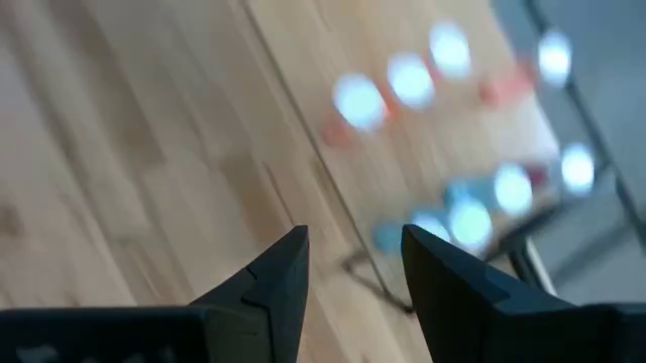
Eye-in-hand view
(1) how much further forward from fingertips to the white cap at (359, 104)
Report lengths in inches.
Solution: 3.3 in
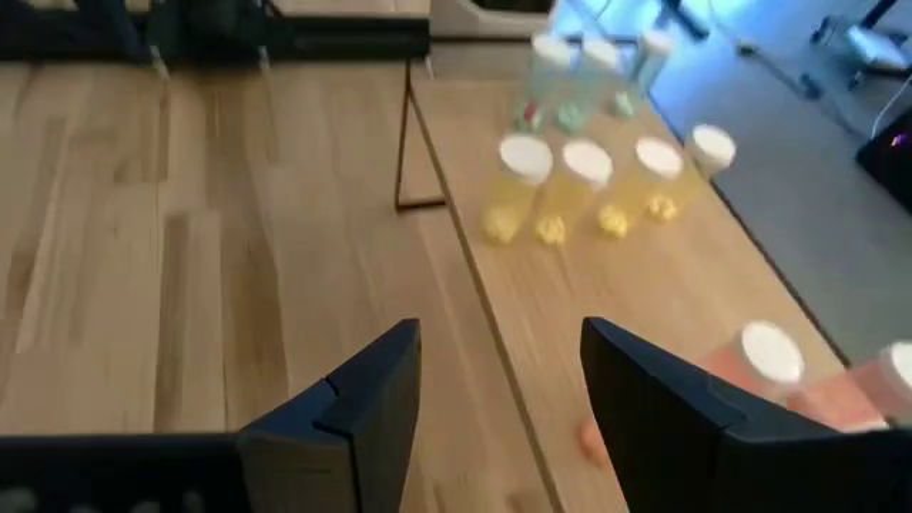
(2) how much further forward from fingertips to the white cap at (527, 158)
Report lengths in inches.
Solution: 5.2 in
